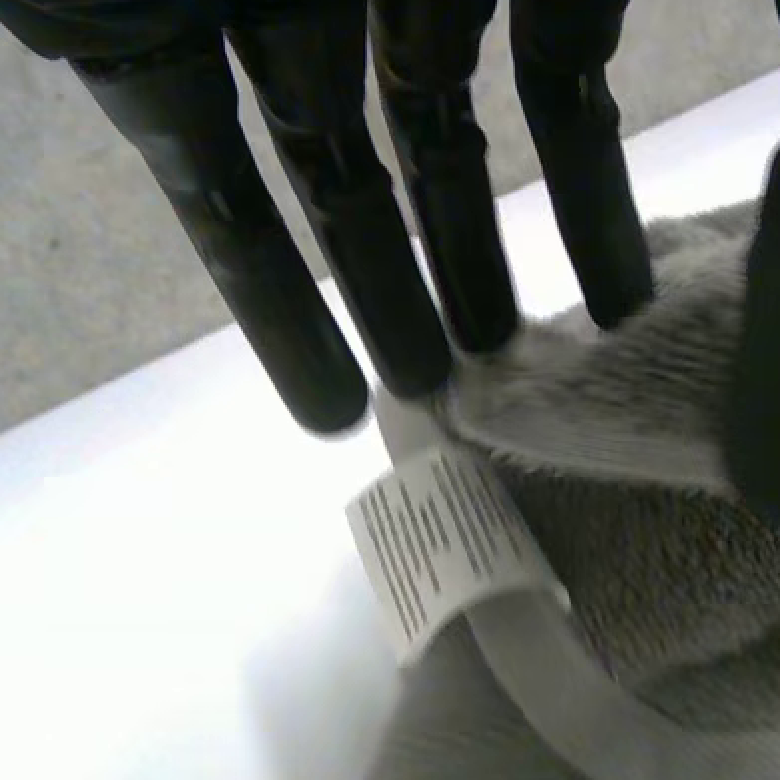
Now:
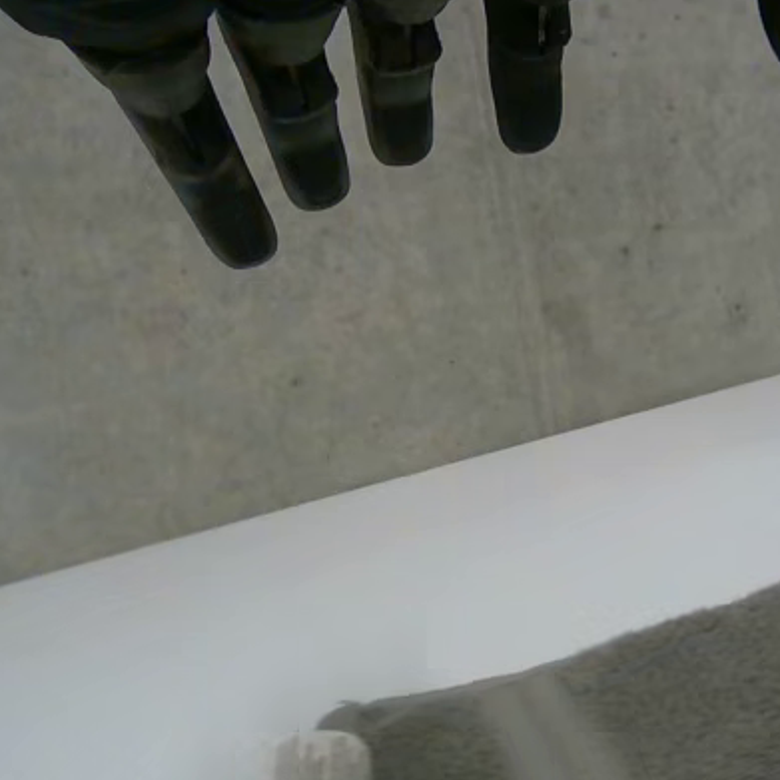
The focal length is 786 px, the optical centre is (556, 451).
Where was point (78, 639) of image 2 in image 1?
out of view
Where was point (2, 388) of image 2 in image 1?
out of view
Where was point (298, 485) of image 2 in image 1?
[96, 362]
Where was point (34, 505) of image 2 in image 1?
out of view
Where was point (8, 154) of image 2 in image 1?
out of view
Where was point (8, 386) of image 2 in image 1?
out of view
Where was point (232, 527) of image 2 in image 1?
[31, 423]
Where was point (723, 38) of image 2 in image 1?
out of view
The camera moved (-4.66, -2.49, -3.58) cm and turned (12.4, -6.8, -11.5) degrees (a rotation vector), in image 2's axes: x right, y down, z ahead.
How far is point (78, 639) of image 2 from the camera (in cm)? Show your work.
In image 1: out of view, so can't triangulate
Depth ≈ 47.6 cm
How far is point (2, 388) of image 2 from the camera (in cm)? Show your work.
In image 1: out of view, so can't triangulate
Depth ≈ 56.3 cm
